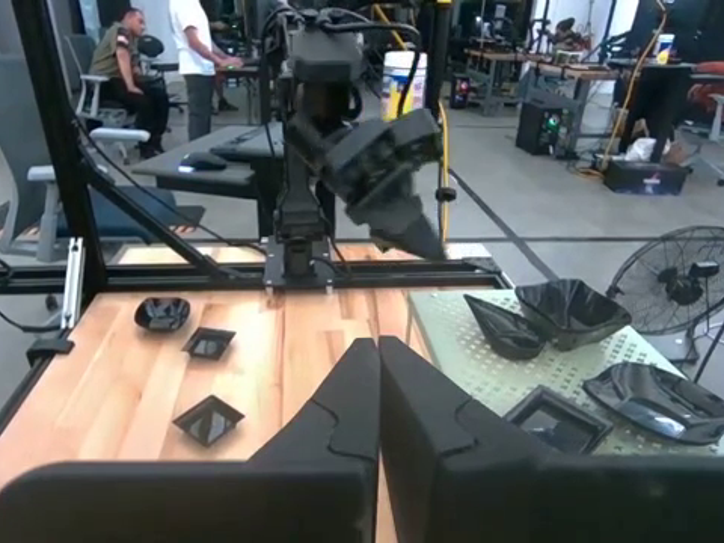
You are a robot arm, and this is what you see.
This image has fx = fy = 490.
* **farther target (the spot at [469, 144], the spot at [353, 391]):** The spot at [469, 144]
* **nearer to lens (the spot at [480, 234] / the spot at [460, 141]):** The spot at [480, 234]
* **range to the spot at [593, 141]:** 4.9m
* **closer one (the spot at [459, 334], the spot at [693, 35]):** The spot at [459, 334]
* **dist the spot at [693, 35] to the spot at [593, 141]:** 1.1m
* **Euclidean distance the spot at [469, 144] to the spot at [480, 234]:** 2.3m
